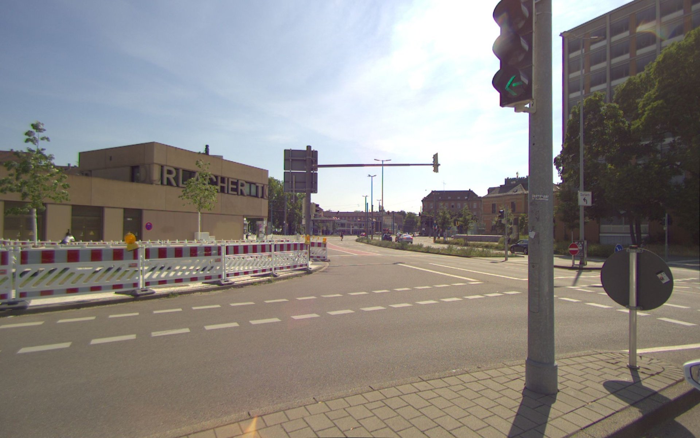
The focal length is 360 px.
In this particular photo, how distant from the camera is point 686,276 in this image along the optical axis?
14.2m

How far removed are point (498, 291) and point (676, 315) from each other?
340 centimetres

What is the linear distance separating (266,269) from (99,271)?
7287 millimetres

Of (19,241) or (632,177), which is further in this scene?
(632,177)

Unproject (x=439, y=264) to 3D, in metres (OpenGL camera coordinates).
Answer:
(3.98, -1.90, -16.45)

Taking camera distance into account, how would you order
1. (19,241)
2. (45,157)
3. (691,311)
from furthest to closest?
(19,241), (45,157), (691,311)

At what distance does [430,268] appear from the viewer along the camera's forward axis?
47.6ft

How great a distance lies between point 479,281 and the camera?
1057 cm

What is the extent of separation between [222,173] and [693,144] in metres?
39.8

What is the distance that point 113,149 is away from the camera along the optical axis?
89.6 ft

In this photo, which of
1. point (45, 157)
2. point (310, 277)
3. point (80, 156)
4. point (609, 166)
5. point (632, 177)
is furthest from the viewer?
point (609, 166)

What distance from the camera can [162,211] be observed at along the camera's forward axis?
2626 centimetres

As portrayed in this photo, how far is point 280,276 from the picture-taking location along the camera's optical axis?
39.0 feet

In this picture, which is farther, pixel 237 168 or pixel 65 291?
pixel 237 168

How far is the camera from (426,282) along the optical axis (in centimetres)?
1052

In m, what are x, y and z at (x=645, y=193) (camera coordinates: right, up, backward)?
(26.16, 2.44, -32.04)

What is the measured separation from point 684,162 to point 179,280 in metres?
39.5

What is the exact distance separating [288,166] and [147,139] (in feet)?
40.7

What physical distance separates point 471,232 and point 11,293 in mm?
76903

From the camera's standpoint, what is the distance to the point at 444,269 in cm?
1425

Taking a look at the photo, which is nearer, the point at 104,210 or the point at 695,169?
the point at 104,210

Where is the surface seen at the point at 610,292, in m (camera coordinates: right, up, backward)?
(2.72, -0.72, -3.79)

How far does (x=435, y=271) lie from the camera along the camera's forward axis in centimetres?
1328
